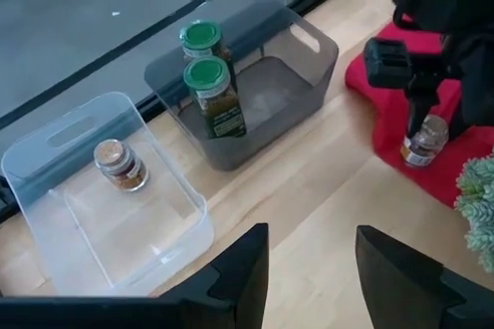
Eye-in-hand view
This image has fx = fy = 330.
Query: From the camera's view, to reach the tan-lidded spice jar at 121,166, which way must the red cloth at 434,177 travel horizontally?
1: right
2: left
Result: 2
Query: If someone slid the tan-lidded spice jar over to the grey bin at 284,53, would it travel up or down in the frame?
1: down
2: up
Result: 2
Query: Is the tan-lidded spice jar more than 28 mm in width?
1: No
2: Yes
Result: 2
Query: Would a person carrying the grey bin at 284,53 over to the red cloth at 434,177 have to move it toward the right or the left side of the photo?
1: right
2: left
Result: 1
